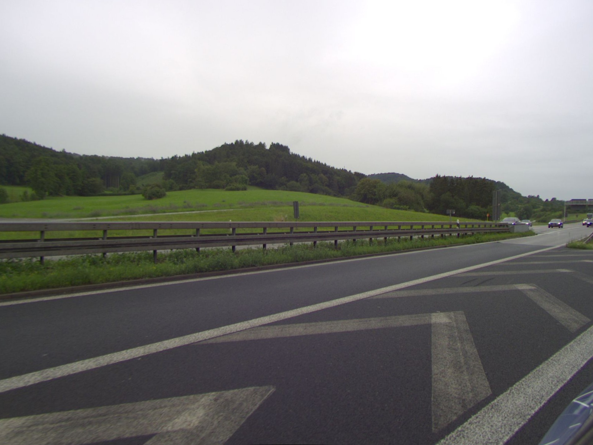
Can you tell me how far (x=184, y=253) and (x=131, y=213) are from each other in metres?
29.1

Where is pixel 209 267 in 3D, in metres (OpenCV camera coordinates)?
(-2.33, 1.17, 9.86)

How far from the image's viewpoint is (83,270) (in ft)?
25.8

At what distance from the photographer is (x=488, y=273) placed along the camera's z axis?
10.3 meters

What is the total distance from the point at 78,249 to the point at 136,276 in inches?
57.5

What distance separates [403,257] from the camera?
45.8 ft

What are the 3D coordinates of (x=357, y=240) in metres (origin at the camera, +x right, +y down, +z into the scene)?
(2.72, 0.75, 16.43)

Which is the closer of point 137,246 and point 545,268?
point 137,246

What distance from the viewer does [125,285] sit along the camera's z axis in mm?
8178

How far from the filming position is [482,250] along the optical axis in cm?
1676

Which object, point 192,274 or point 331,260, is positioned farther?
point 331,260

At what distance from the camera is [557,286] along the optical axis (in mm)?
8386

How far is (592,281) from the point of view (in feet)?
29.9

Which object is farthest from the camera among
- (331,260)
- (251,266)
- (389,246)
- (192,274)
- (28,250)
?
(389,246)

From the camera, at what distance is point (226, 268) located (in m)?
10.2

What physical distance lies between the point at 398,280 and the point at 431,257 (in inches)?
225

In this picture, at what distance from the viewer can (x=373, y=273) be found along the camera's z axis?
32.5 ft

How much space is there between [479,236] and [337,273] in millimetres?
18784

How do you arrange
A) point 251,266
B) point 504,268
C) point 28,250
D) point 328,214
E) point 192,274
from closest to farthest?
point 28,250, point 192,274, point 251,266, point 504,268, point 328,214

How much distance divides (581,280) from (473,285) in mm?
3241

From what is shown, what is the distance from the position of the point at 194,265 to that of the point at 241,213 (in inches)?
1065

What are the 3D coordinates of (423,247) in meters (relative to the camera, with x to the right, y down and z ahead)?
(6.24, 1.19, 18.32)

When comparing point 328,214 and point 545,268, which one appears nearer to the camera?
point 545,268
